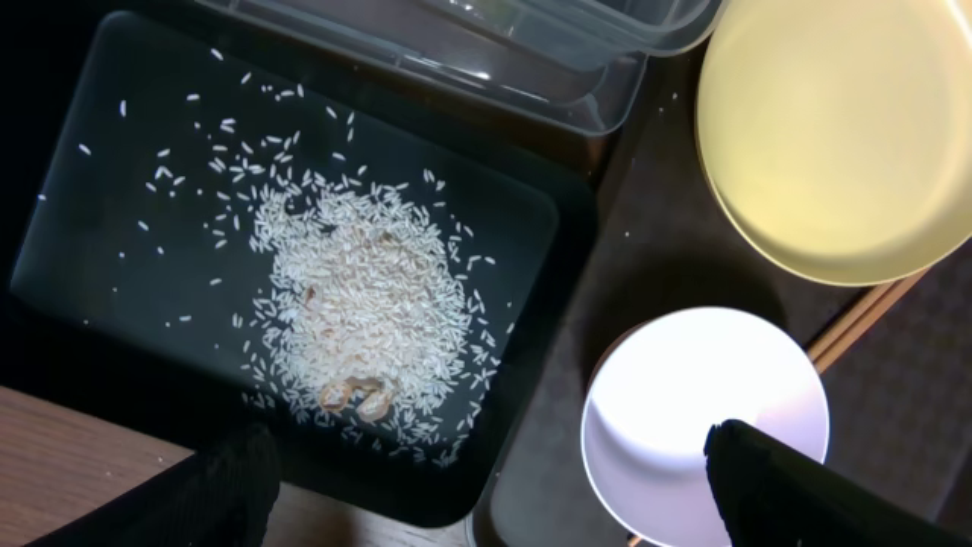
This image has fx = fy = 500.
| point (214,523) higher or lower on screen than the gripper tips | lower |
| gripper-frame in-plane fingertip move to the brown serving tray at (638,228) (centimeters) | 8.2 right / 2.5 down |
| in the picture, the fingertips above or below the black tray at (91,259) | below |
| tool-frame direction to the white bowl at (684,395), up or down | down |
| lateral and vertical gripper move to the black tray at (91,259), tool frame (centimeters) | 20.4 left / 3.1 down |
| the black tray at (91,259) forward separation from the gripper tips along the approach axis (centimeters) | 15.7 |
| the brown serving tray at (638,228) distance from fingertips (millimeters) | 204 |
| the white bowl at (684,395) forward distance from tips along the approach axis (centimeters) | 15.1 |
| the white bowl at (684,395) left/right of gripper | right |
